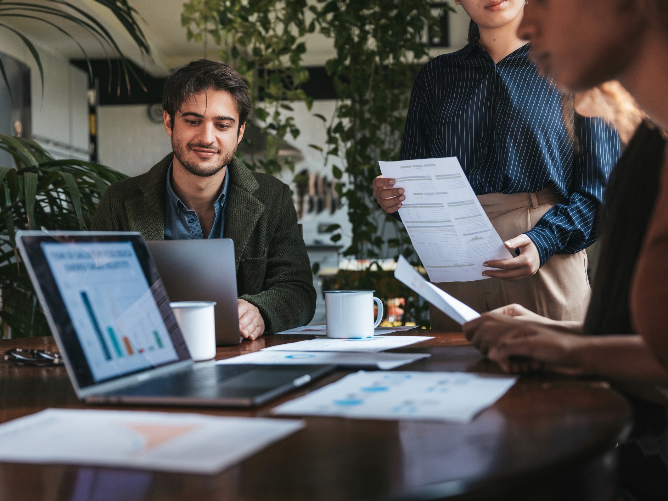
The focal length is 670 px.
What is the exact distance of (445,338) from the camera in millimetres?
1349

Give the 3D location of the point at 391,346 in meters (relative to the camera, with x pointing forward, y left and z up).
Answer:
(1.22, -0.10, -0.18)

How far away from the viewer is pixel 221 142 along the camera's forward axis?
2023 mm

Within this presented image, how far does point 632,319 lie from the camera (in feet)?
2.78

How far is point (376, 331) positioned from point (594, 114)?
0.65 metres

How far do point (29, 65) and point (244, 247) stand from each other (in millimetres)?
4320

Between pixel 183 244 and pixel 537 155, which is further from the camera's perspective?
pixel 537 155

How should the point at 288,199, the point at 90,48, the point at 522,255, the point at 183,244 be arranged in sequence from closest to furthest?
the point at 183,244
the point at 522,255
the point at 288,199
the point at 90,48

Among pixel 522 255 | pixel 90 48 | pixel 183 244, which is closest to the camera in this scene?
pixel 183 244

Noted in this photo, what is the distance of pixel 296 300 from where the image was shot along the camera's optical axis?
175cm

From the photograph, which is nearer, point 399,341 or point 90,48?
point 399,341

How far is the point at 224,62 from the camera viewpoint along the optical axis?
10.1ft

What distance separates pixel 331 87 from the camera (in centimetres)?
658

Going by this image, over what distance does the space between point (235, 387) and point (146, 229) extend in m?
1.11

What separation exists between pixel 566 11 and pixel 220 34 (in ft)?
7.97

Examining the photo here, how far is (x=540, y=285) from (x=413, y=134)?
1.90 feet

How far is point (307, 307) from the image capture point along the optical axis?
1789 millimetres

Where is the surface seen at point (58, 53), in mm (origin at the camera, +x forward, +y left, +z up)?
(5825, 2426, 1737)

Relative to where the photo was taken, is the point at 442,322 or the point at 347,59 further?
the point at 347,59

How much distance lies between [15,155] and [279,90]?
1.13 meters

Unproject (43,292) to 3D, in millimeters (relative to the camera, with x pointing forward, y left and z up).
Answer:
(800, 352, -50)

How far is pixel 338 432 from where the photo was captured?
25.3 inches

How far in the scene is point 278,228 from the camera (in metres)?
1.95
